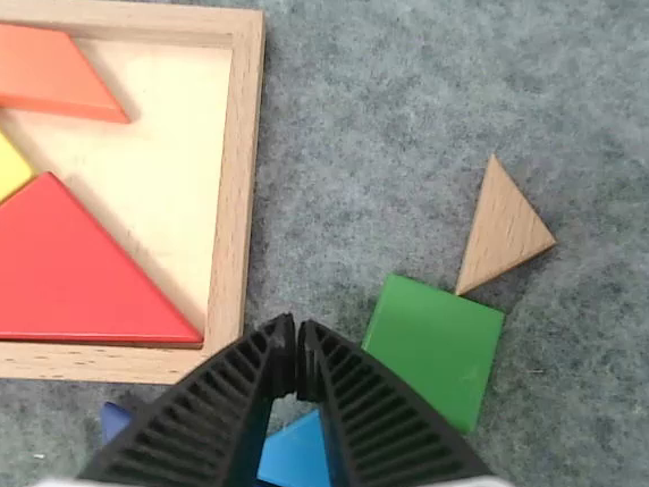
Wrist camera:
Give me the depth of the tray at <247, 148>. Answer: 164 mm
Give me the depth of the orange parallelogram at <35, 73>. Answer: 162 mm
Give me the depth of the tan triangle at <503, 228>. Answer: 162 mm
